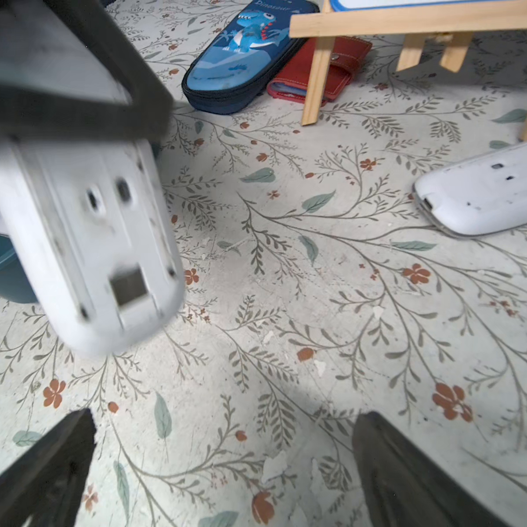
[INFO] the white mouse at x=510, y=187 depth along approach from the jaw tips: 13.4 cm
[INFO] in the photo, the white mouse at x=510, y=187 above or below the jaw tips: Above
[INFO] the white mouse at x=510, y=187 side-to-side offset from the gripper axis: Right 18.7 cm
